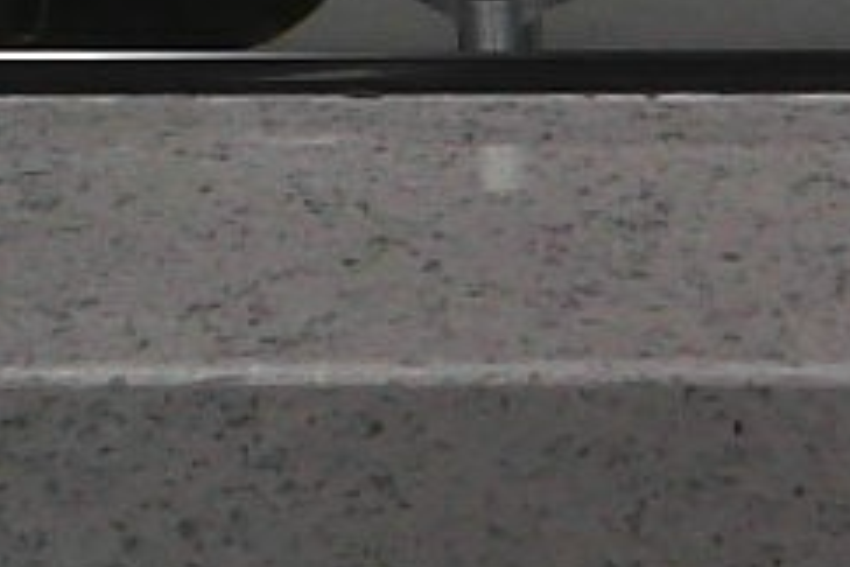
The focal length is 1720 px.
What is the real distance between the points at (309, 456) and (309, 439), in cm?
0.3
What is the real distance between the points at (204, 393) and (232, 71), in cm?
9.3
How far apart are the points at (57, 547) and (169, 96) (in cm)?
9.3
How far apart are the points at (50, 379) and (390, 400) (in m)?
0.047
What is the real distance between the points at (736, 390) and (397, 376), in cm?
4.6
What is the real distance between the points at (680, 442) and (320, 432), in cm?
5.0
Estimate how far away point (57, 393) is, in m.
0.236
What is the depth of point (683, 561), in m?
0.245
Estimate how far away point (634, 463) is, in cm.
23.9
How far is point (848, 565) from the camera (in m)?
0.245
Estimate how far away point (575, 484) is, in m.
0.241
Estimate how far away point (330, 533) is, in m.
0.244
